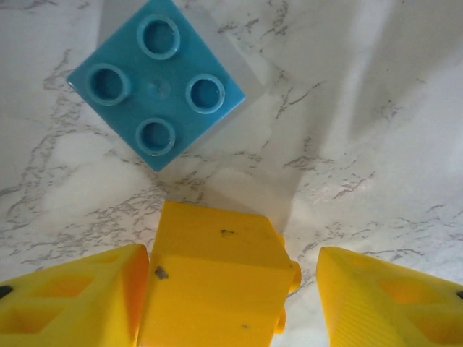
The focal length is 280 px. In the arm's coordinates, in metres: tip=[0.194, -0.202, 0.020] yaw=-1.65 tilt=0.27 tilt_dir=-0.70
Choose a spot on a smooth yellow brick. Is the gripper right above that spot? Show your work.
Smooth yellow brick: at (217, 282)
Spot straight below the gripper: (233, 260)
Gap right in the image ≈ -0.008 m
Gap up in the image ≈ 0.007 m, after correcting for the viewing angle (in raw pixels, the point is below the landing spot)
Image right, in the arm's axes = (cos(yaw), sin(yaw)) = (cos(-1.65), sin(-1.65)) = (-0.079, -0.997)
Image up, in the arm's axes = (-sin(yaw), cos(yaw)) = (0.997, -0.079)
Move = gap right × image right + gap up × image up = -0.008 × (-0.079, -0.997) + 0.007 × (0.997, -0.079) = (0.008, 0.007) m
New position = tip + move = (0.194, -0.202) + (0.008, 0.007) = (0.202, -0.195) m
Distance to move = √(0.008² + 0.007²) = 0.011 m
Lined up (within 0.02 m)? 0.011 < 0.02, so yes
